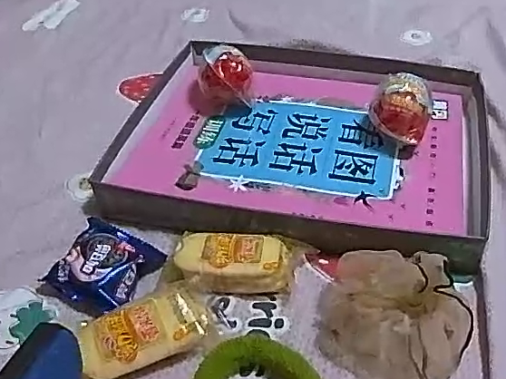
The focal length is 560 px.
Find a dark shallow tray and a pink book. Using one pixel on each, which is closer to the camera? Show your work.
Dark shallow tray: at (293, 232), depth ≈ 39.2 cm
Pink book: at (438, 185), depth ≈ 45.2 cm
Depths: 39.2 < 45.2
Closer: dark shallow tray
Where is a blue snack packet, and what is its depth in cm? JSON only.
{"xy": [102, 264], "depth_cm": 35.5}
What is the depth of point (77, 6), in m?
0.70
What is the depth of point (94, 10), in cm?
68.8
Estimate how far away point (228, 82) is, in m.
0.50
